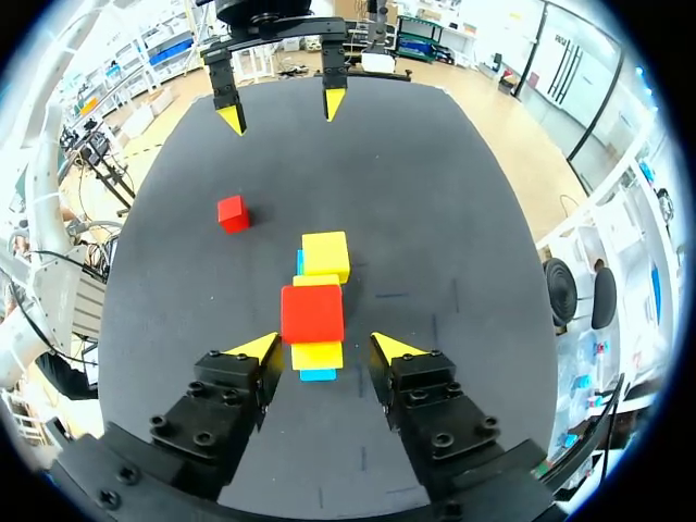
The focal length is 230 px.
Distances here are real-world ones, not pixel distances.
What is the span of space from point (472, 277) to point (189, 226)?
0.366 meters

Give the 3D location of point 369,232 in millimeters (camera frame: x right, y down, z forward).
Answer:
(40, -25, 262)

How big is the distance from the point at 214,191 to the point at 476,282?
0.365 m

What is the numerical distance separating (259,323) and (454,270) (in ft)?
0.729

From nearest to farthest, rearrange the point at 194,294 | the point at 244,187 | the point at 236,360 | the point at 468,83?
1. the point at 236,360
2. the point at 194,294
3. the point at 244,187
4. the point at 468,83

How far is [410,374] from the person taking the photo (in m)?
0.068

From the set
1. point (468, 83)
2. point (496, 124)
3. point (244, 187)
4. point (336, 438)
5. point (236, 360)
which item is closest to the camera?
point (236, 360)

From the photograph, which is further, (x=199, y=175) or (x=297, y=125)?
(x=297, y=125)

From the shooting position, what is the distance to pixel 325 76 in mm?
167

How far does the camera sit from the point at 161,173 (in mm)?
314

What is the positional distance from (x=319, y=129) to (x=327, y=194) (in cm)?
14.4

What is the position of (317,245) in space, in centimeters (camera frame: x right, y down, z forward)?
(-1.1, -0.6, 15.5)

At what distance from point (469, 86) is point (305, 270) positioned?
3545 mm

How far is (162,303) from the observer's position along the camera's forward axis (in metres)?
0.222

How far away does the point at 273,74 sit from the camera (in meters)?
1.954

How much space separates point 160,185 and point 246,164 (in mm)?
170

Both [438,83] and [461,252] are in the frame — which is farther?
[438,83]

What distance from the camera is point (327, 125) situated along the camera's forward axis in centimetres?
34.8

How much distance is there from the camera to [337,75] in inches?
6.57

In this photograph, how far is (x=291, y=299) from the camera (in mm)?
109

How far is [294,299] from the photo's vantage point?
4.29 inches

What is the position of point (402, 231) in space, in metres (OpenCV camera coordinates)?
(0.081, -0.027, 0.262)

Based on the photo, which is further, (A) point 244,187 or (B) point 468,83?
(B) point 468,83
